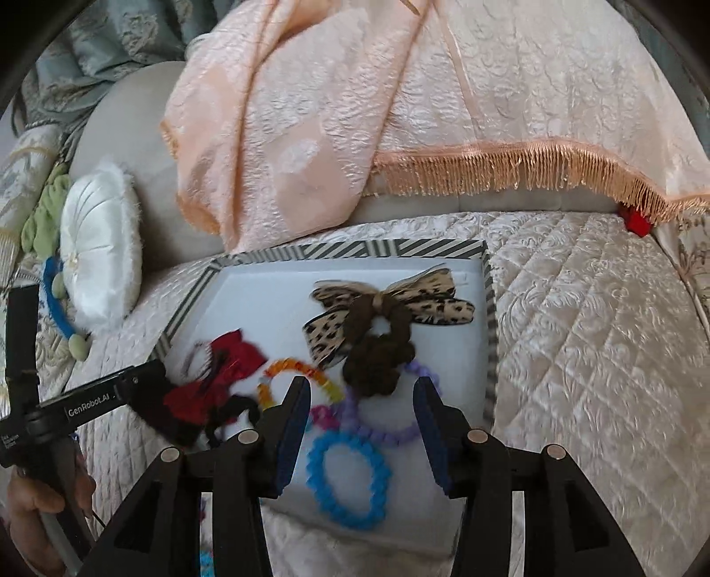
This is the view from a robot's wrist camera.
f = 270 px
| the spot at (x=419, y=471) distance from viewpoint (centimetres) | 14.8 |
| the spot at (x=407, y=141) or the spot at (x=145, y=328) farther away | spot at (x=145, y=328) |
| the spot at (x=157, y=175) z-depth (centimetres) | 36.6 |
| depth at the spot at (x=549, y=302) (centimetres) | 19.1 |
